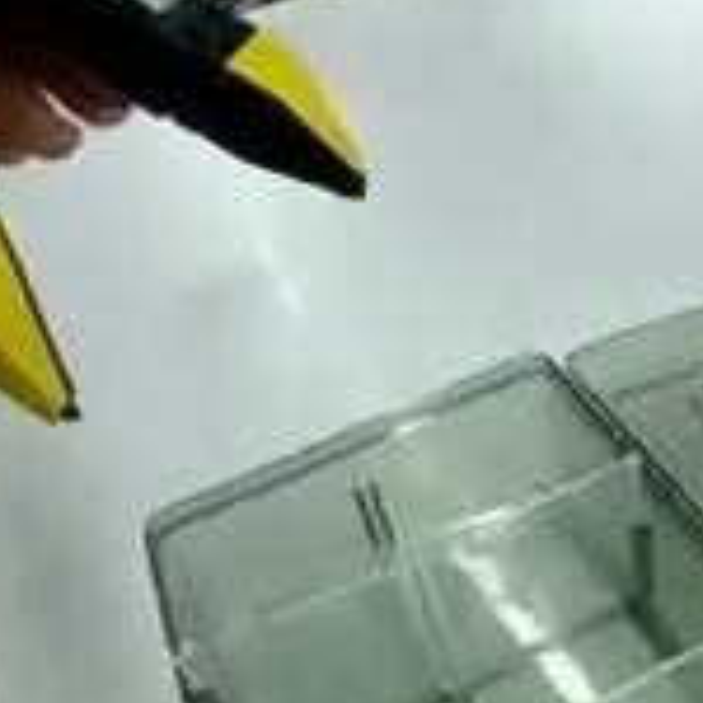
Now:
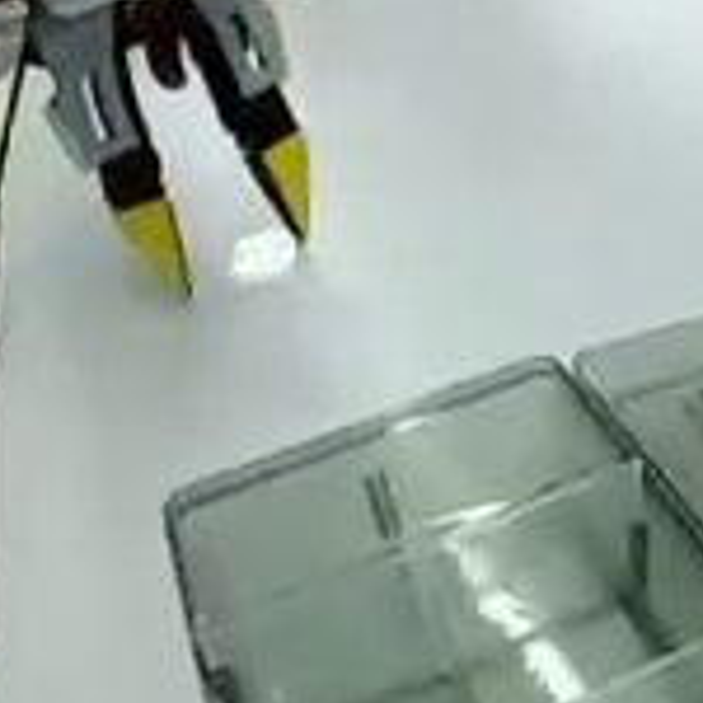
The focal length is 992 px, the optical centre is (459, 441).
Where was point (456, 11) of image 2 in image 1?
[446, 25]
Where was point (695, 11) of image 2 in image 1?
[686, 11]
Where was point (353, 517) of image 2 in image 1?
[344, 531]
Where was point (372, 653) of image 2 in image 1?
[364, 670]
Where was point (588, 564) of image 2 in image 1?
[592, 569]
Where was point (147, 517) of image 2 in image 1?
[128, 539]
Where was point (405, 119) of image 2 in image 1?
[394, 132]
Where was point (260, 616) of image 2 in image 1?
[246, 636]
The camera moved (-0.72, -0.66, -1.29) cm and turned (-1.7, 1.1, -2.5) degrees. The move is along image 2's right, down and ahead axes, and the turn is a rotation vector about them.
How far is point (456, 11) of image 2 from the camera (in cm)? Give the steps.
Same point in image 1: (446, 25)
Lens distortion: too large to triangulate
Depth by eye ≈ 63.8 cm
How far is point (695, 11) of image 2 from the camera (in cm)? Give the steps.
Same point in image 1: (686, 11)
Lens distortion: too large to triangulate
Depth by eye ≈ 58.5 cm
